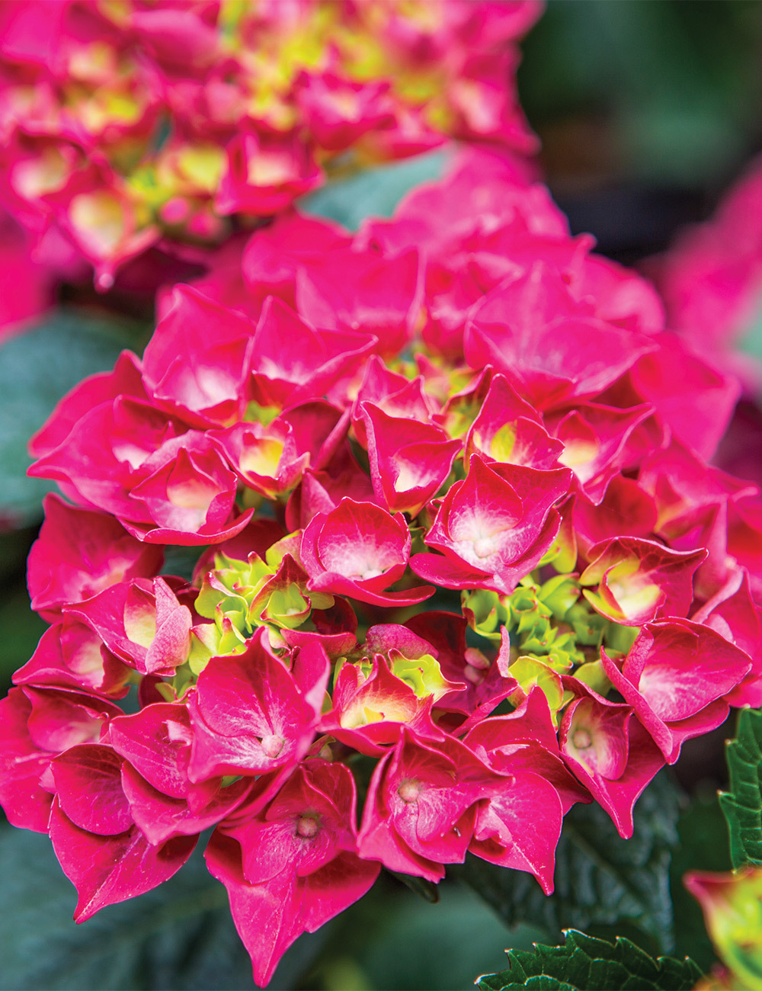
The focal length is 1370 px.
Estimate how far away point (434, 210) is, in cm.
33.3
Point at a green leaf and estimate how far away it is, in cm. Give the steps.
Position in the image: (597, 874)
Edges: (491, 904), (676, 845)
Span in pixels = sqrt((676 - 491)^2 + (904 - 845)^2) = 194 px
Physical span ≈ 4.2 cm
Depth = focal length * physical span / span in pixels = 1370 * 4.2 / 194 = 29.7 cm
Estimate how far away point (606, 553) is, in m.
0.257
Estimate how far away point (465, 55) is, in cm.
38.2
